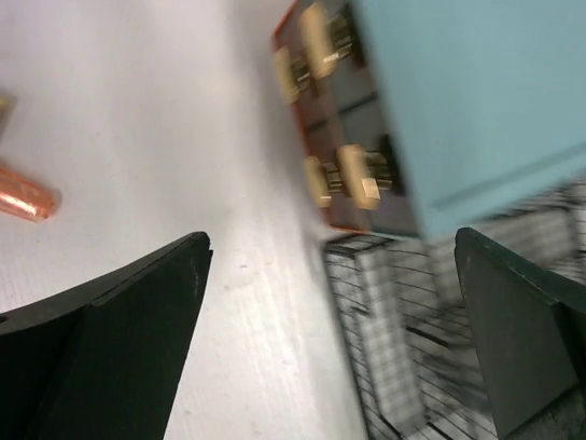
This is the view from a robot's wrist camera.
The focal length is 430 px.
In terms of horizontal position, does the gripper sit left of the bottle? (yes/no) No.
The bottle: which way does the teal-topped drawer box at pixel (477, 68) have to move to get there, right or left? Left.
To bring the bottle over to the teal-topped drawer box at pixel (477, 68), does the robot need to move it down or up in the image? Up.
